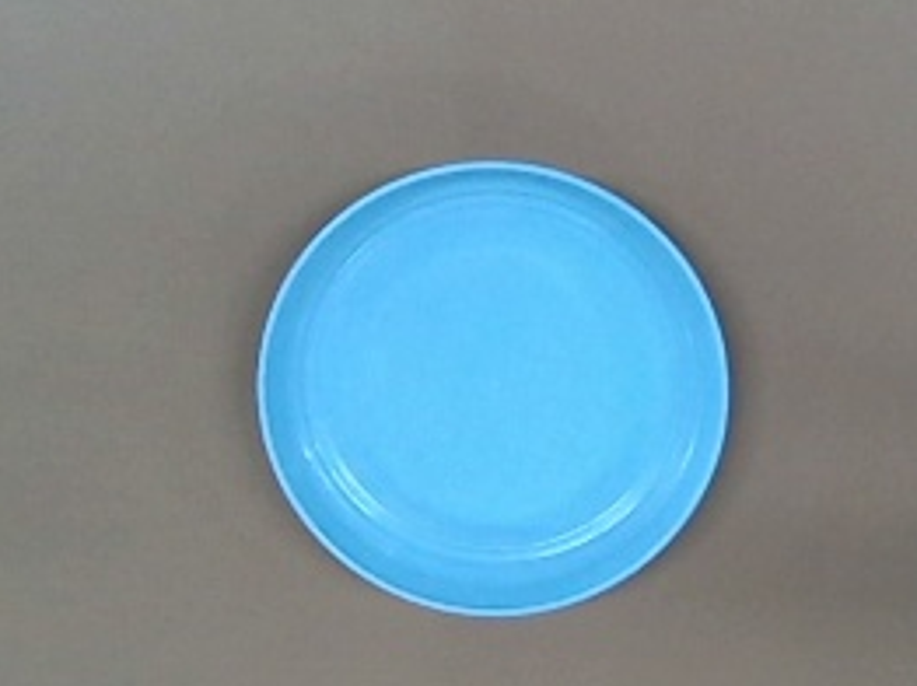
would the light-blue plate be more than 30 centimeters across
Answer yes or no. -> no
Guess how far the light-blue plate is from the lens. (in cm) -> about 58.6 centimeters
